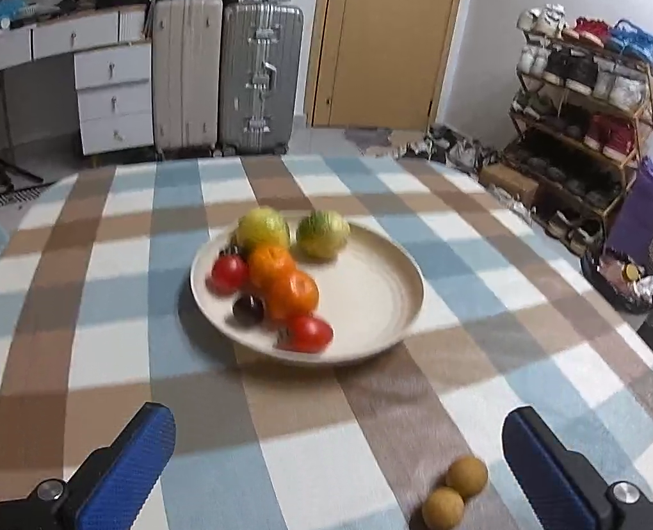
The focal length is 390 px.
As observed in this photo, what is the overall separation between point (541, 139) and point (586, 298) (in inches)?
64.50

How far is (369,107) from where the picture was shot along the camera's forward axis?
245.1 centimetres

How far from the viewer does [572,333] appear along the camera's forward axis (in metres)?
0.346

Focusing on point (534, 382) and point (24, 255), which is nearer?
point (534, 382)

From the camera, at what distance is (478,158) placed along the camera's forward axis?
200.9 cm

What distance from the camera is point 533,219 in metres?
1.626

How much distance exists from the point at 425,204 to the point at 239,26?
1398 millimetres

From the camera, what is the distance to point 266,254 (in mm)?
330

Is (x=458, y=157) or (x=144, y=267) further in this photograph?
(x=458, y=157)

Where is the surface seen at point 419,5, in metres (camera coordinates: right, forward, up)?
(0.577, 2.087, 1.682)

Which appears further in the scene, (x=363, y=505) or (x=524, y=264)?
(x=524, y=264)

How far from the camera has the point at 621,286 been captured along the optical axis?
0.740 meters

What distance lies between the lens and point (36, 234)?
1.258 ft

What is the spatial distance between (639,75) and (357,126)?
5.854 feet

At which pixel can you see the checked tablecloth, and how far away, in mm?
(220,500), 191 mm

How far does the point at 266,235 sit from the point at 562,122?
1659mm

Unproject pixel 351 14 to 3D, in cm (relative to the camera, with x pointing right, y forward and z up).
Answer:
(13.4, 201.7, 150.7)

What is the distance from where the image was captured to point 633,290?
0.729 metres
